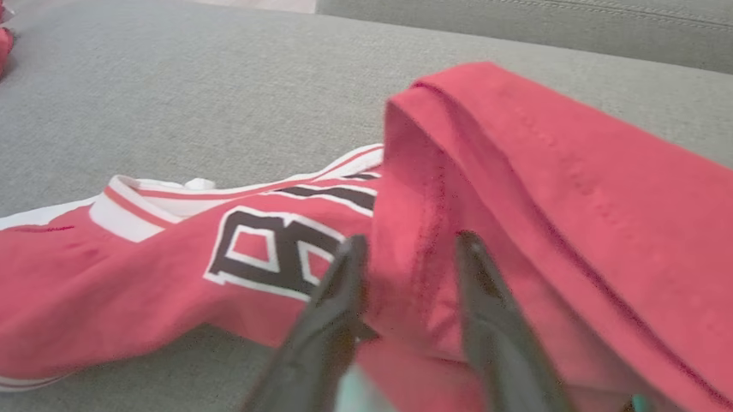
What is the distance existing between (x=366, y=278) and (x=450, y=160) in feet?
0.121

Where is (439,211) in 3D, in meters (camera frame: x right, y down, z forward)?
(0.019, 0.002, 0.108)

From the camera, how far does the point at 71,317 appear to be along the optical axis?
0.138m

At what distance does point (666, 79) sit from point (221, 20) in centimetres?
34.3

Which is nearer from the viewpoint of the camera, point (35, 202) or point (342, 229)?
point (342, 229)

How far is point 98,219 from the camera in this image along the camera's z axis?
0.180m

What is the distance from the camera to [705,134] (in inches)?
8.04

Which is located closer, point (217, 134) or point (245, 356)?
point (245, 356)

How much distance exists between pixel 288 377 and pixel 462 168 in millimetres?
60

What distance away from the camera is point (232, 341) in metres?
0.166

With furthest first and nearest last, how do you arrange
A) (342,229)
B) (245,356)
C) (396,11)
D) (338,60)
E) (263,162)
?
1. (396,11)
2. (338,60)
3. (263,162)
4. (245,356)
5. (342,229)

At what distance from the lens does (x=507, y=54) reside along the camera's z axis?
0.293 metres

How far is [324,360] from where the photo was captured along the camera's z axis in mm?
81

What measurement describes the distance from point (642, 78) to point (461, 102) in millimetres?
220

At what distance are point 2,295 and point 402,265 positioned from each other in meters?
0.148

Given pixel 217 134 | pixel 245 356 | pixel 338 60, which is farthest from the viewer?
pixel 338 60

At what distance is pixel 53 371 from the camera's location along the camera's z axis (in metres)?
0.144

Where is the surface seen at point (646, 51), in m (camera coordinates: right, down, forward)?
(0.272, -0.151, 0.386)

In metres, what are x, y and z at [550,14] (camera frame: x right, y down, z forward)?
(0.185, -0.194, 0.410)

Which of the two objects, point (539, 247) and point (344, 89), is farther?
point (344, 89)

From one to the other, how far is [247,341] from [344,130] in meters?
0.123

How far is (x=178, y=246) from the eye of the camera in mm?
136

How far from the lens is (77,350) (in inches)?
5.50
